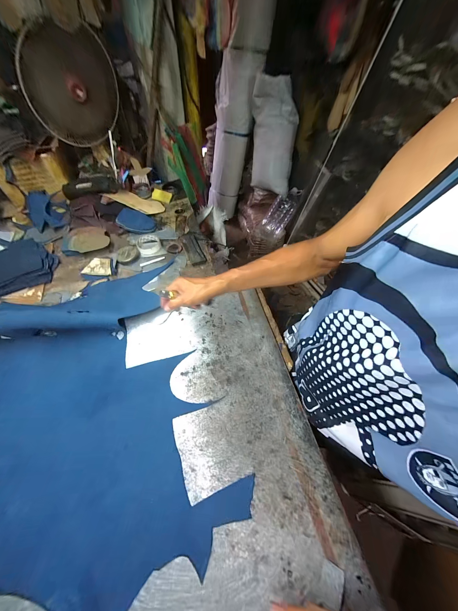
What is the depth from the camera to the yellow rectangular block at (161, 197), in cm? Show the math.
Opposite edges: (152, 192), (171, 200)
True span parallel to the image plane ≈ 9.9 cm
Span in pixels = sqrt((171 - 152)^2 + (200 - 192)^2) = 21 px
Focal length ≈ 200 px
Depth = focal length * true span / span in pixels = 200 * 9.9 / 21 = 94.3 cm
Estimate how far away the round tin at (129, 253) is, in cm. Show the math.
Opposite edges: (116, 254), (139, 254)
True span parallel to the image plane ≈ 8.4 cm
Span in pixels = 139 - 116 = 23 px
Depth = focal length * true span / span in pixels = 200 * 8.4 / 23 = 73.0 cm
